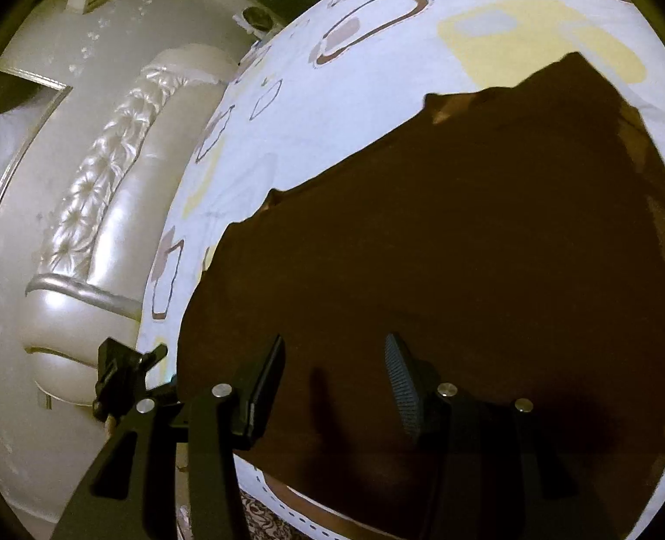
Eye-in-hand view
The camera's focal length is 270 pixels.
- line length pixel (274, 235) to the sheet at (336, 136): 11.9cm
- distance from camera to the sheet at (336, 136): 24.4cm
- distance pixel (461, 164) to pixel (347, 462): 17.1cm
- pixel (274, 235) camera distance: 22.5cm
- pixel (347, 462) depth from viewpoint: 10.9cm
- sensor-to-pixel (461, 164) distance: 12.9cm
